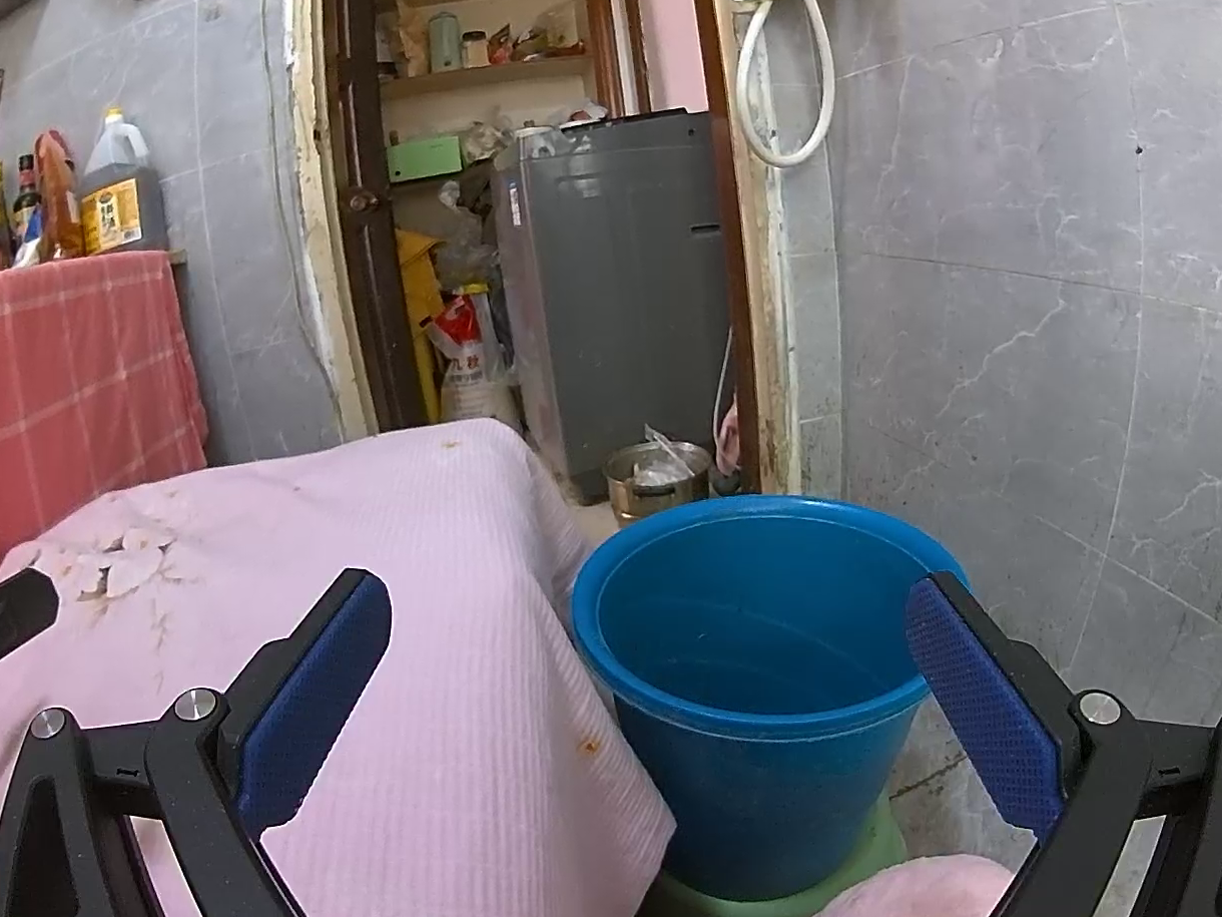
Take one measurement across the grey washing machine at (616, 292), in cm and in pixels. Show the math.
Actual size ≈ 71.9 cm
Edges: (596, 123), (635, 442)
Apparent size = √((635 − 596)² + (442 − 123)²) = 321 px
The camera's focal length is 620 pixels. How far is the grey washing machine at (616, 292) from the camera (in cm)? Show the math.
Depth = focal length × actual size / apparent size = 620 × 71.9 / 321 = 138.9 cm
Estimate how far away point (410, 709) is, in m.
0.195
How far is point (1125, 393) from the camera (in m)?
0.496
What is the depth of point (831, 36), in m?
0.856
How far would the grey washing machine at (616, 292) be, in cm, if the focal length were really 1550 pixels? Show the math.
Depth = focal length × actual size / apparent size = 1550 × 71.9 / 321 = 347.2 cm
